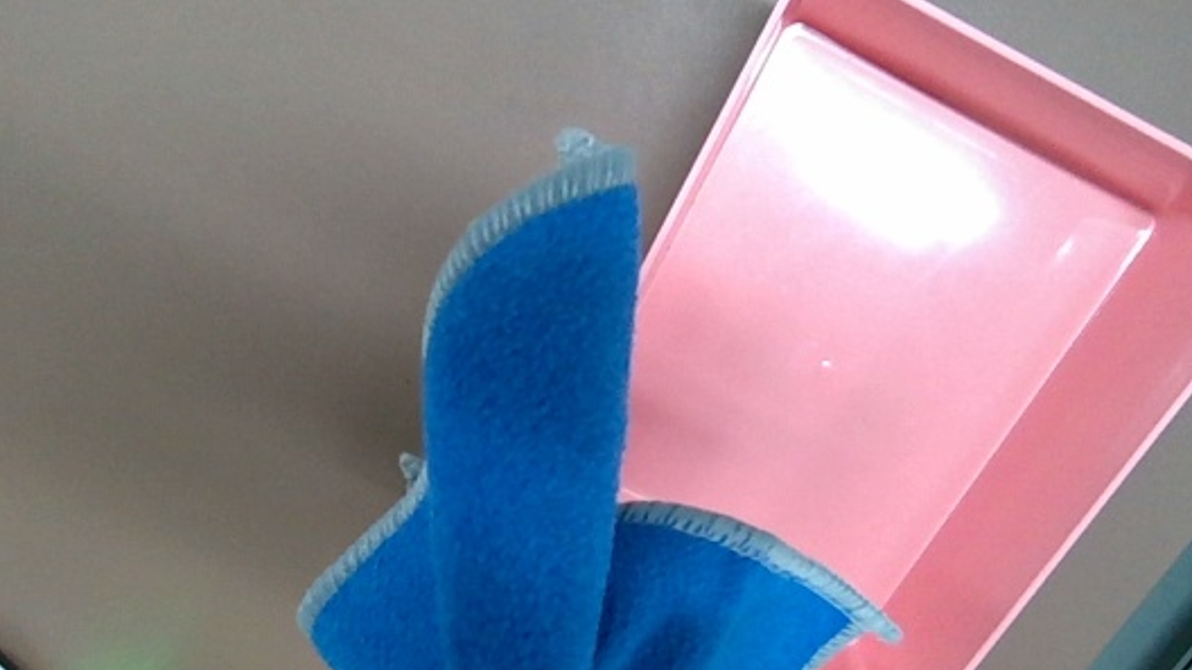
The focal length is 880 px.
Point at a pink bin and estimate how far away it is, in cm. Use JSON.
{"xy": [940, 283], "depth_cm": 47.2}
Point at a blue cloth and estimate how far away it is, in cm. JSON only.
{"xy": [527, 621], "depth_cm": 12.9}
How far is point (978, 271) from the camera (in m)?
0.468
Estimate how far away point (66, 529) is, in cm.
58.6
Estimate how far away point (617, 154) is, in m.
0.151
